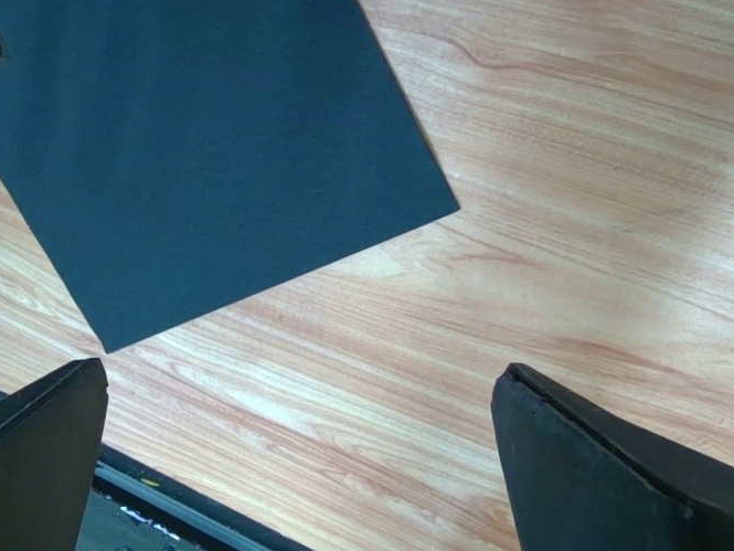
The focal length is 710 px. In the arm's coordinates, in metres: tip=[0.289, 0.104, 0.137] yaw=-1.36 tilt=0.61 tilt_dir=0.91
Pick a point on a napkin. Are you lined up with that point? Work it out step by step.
Napkin: pixel (181, 97)
Spot straight below the gripper: (443, 205)
Offset right in the picture: about -0.107 m
Offset up in the picture: about 0.032 m
Picture right, in the arm's axes = (cos(yaw), sin(yaw)) = (cos(-1.36), sin(-1.36)) = (0.209, -0.978)
Picture up, in the arm's axes = (-sin(yaw), cos(yaw)) = (0.978, 0.209)
Move = offset right * picture right + offset up * picture up = -0.107 * (0.209, -0.978) + 0.032 * (0.978, 0.209) = (0.009, 0.111) m
Goal = tip + move = (0.289, 0.104) + (0.009, 0.111) = (0.298, 0.215) m
Length of the move = sqrt(0.009^2 + 0.111^2) = 0.111 m
Lined up (within 0.02 m)? 0.111 >= 0.02, so no
